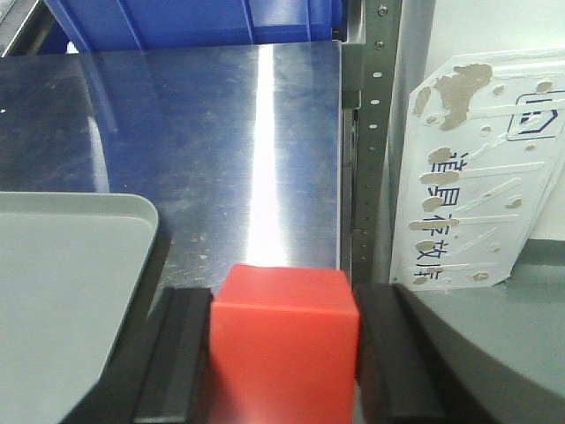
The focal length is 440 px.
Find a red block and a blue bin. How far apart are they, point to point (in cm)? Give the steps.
Red block: pixel (285, 322), depth ≈ 9.8 cm
Blue bin: pixel (94, 24), depth ≈ 51.0 cm
Offset in the image plane ≈ 31.6 cm
Depth offset = 51.0 - 9.8 = 41.2 cm
Straight-line distance = sqrt(offset in the image plane^2 + depth offset^2) = sqrt(31.6^2 + 41.2^2) = 51.9 cm
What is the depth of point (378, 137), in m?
0.76
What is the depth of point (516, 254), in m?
1.04
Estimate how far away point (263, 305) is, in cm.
9.8
